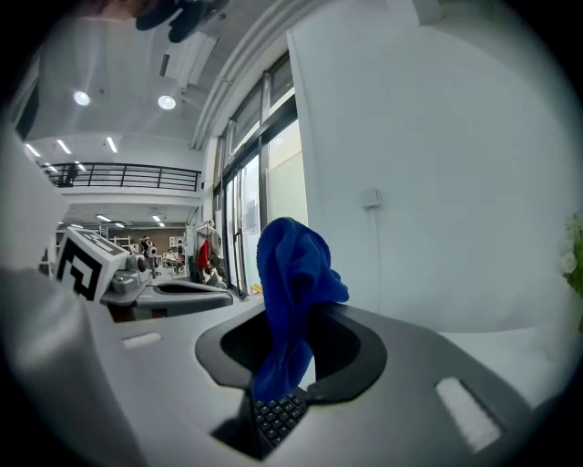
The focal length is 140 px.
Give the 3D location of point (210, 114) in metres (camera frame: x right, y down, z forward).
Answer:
(-2.394, -3.347, 2.929)

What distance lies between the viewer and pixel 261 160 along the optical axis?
1.753 m

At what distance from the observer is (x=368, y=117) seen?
53.9 cm

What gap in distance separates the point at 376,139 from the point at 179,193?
17.084 feet

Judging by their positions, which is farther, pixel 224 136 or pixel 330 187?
pixel 224 136

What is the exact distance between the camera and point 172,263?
14.222ft

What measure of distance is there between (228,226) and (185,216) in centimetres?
318.8

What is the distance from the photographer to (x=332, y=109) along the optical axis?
68.4cm

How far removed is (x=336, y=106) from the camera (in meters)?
0.659

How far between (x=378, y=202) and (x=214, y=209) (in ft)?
13.593

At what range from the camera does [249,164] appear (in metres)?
2.158

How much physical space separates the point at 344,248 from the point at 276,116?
1.844 m

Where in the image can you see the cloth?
(289, 297)

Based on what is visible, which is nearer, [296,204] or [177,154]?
[296,204]

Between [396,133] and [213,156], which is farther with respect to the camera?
[213,156]

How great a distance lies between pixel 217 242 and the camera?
287.3 centimetres

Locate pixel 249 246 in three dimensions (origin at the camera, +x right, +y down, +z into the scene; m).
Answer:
(-0.693, 0.262, 2.085)

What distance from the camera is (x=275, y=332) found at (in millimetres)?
79
